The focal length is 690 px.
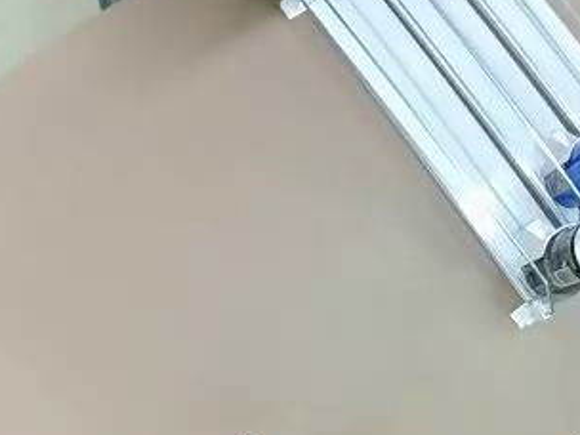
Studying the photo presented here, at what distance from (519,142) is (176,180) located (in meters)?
0.319

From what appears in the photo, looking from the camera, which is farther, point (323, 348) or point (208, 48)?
point (208, 48)

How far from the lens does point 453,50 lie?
639 mm

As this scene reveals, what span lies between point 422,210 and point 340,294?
10.6 cm

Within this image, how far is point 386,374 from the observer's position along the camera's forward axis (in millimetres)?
585

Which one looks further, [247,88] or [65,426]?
[247,88]

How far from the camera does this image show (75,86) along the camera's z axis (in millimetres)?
624

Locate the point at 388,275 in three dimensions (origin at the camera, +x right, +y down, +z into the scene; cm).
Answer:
(8.6, 5.1, 60.1)

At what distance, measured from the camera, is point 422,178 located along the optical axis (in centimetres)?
61.8

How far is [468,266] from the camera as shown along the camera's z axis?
605 millimetres

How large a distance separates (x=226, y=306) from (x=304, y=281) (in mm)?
71

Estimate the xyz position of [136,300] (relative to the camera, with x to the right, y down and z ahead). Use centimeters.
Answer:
(-13.5, 7.0, 59.0)

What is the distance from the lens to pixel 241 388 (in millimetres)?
579

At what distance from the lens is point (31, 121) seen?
2.023 ft

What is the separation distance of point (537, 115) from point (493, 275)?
164 millimetres

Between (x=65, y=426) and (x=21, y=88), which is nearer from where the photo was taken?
(x=65, y=426)

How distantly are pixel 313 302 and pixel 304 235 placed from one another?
59mm

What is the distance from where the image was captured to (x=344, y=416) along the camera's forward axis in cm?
57.7

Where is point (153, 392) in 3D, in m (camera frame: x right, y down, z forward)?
(-0.120, 0.147, 0.575)

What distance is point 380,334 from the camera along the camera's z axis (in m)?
0.591

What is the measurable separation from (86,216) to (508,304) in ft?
1.271
